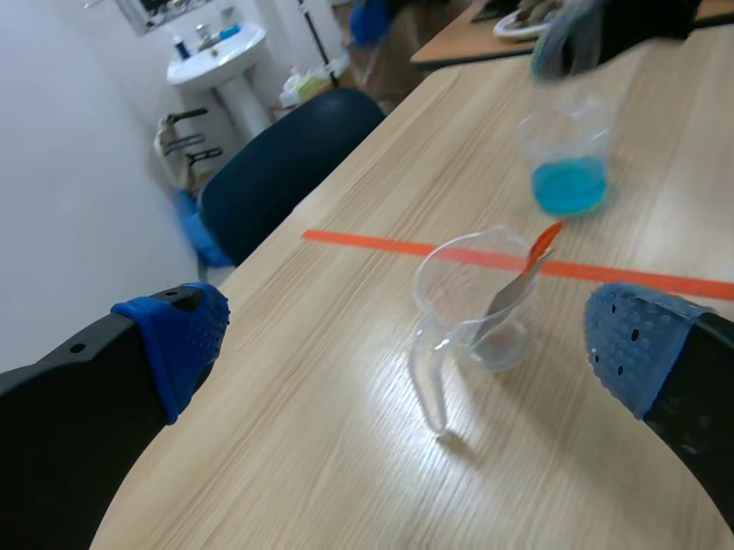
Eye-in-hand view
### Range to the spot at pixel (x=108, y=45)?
The spot at pixel (x=108, y=45) sits 2.155 m from the camera.

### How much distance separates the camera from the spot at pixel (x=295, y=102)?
The spot at pixel (x=295, y=102) sits 2.236 m from the camera.

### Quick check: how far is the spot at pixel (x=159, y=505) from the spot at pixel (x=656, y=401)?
Between the spot at pixel (x=159, y=505) and the spot at pixel (x=656, y=401), the distance is 0.427 m.

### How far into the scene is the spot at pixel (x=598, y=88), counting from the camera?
The camera sees the spot at pixel (x=598, y=88) at a depth of 0.644 m.

